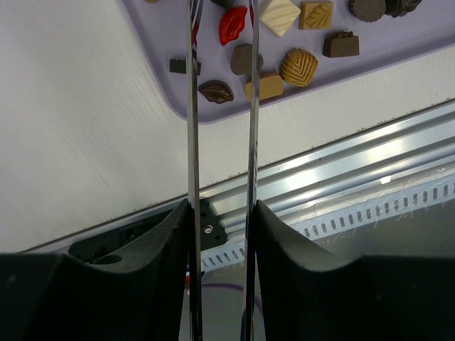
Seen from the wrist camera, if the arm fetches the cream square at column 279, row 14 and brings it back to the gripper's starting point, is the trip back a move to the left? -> yes
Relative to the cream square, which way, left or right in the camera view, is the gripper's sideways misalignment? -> left
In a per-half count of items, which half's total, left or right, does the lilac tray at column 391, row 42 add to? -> right
